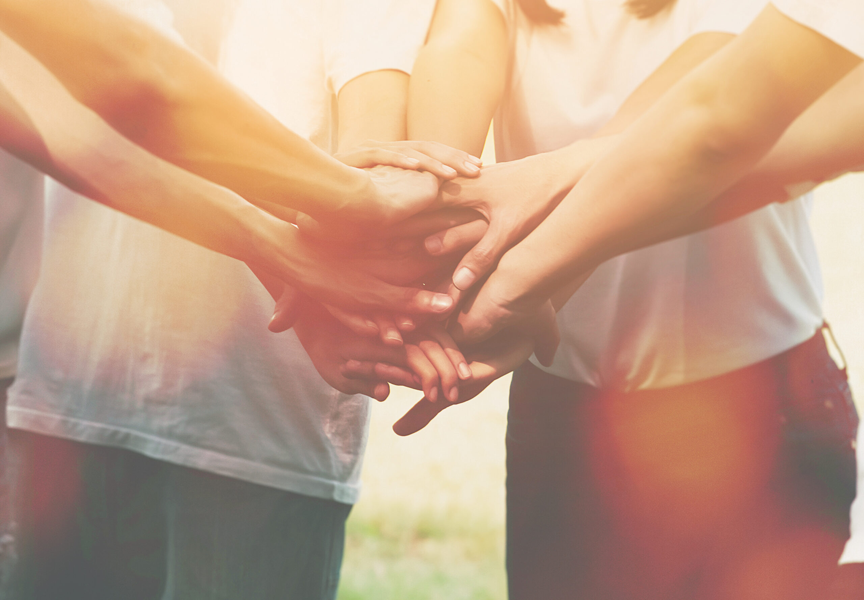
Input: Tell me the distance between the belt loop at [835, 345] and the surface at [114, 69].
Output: 68.8 centimetres.
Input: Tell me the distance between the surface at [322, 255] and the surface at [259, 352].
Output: 14.5 centimetres.
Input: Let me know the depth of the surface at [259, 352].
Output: 95.5 centimetres.
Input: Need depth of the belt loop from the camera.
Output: 87.6 centimetres.
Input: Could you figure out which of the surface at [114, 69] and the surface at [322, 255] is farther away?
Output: The surface at [322, 255].
